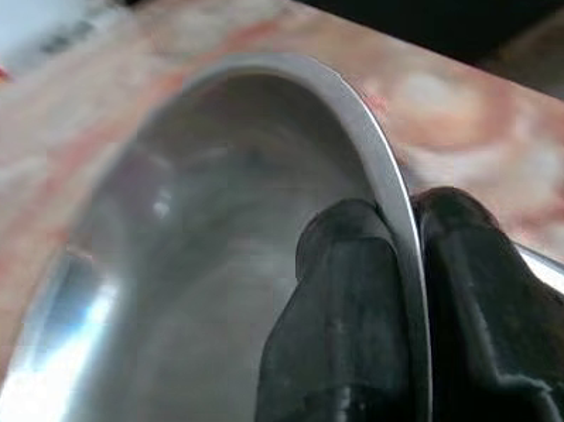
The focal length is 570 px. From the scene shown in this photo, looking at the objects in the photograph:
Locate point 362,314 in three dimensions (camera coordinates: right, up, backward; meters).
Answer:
(0.009, -0.012, -0.065)

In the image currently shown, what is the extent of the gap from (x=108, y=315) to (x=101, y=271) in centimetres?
1.6

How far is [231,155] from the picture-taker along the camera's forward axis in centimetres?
17.3

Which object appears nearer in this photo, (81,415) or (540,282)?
(540,282)

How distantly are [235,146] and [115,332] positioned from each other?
0.279ft

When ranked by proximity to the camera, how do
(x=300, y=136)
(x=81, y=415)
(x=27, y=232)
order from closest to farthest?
(x=300, y=136)
(x=81, y=415)
(x=27, y=232)

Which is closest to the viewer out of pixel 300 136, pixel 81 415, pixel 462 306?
pixel 462 306

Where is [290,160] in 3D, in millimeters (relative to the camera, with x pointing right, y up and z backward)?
(2, 14, -151)

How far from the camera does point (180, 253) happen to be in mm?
194

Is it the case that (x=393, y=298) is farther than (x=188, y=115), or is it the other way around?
(x=188, y=115)

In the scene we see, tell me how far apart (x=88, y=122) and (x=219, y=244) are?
1.246 ft

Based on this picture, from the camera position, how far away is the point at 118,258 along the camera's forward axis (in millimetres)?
209

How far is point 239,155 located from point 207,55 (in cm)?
37.2

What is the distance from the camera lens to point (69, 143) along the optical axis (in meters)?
0.49

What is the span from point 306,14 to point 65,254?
33.5cm

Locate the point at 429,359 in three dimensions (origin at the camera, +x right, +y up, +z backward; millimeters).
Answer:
(18, -18, -68)

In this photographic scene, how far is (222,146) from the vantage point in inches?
6.87

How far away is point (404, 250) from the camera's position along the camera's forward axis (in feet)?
0.25

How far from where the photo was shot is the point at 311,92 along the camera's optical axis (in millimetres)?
119

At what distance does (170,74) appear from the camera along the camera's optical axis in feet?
1.71

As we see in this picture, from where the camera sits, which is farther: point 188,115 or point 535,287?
point 188,115

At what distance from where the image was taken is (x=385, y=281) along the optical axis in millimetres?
70

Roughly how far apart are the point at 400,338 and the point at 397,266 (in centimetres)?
1.3
